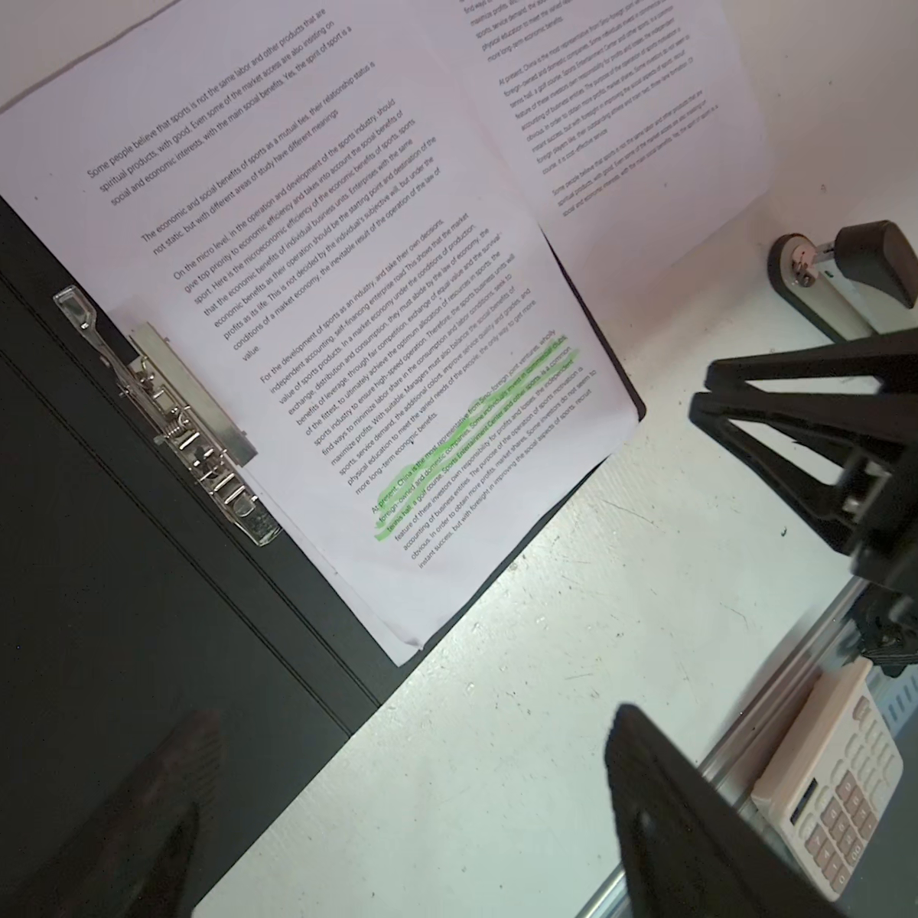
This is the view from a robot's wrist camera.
Tell me whether the jaws would still fall short of the stapler located at (x=844, y=270) once pushed 150 millimetres along their axis.
A. No
B. Yes
=> B
to point at the stapler located at (x=844, y=270) how must the gripper move in left right and up down
A. right 287 millimetres / down 37 millimetres
B. right 287 millimetres / up 37 millimetres
C. left 287 millimetres / down 37 millimetres
D. left 287 millimetres / up 37 millimetres
=> B
